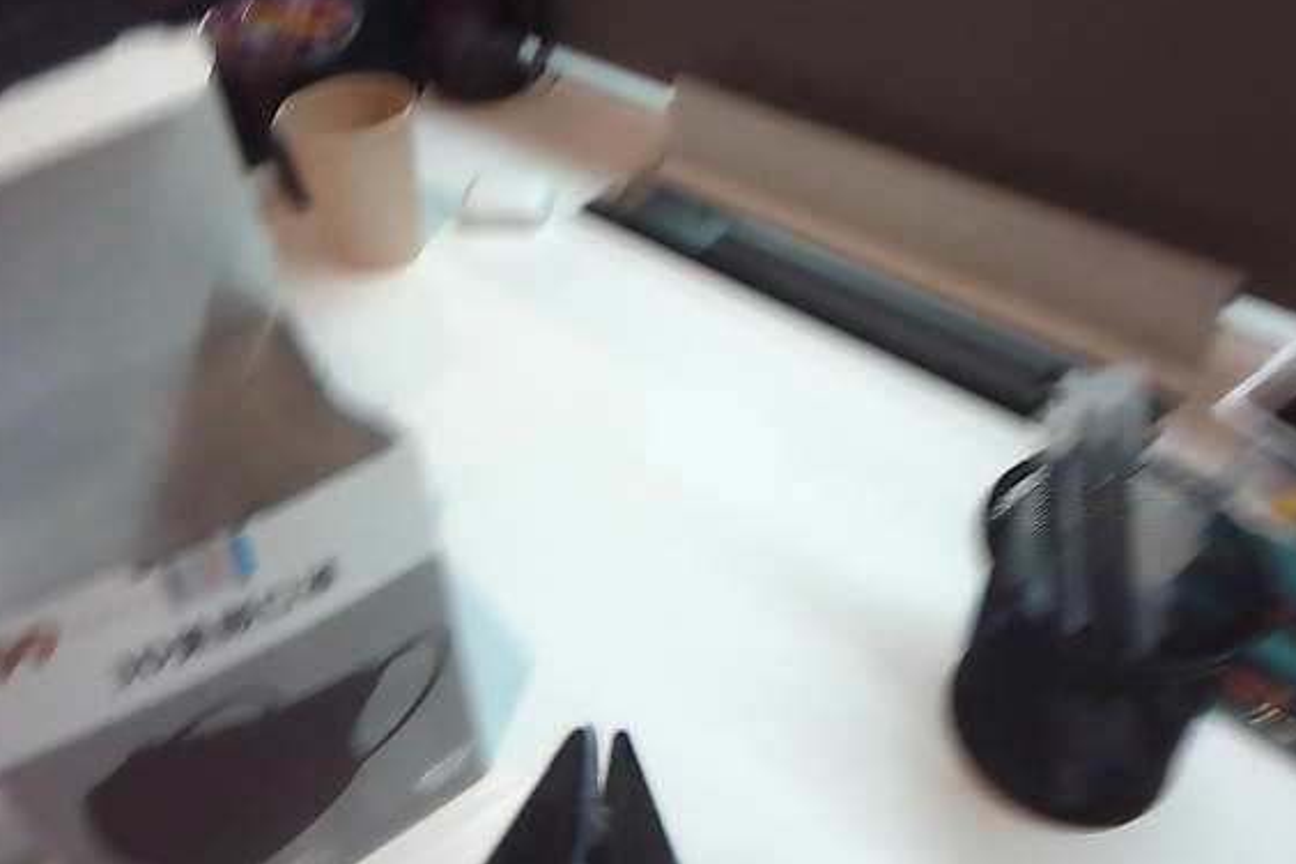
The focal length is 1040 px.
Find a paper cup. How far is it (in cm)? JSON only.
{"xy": [343, 129], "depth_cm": 61.6}
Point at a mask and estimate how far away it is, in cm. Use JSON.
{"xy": [201, 803], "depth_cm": 29.7}
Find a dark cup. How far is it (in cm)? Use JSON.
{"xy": [1067, 727], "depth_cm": 35.0}
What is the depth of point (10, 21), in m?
0.700
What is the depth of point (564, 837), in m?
0.082
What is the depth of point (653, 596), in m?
0.440
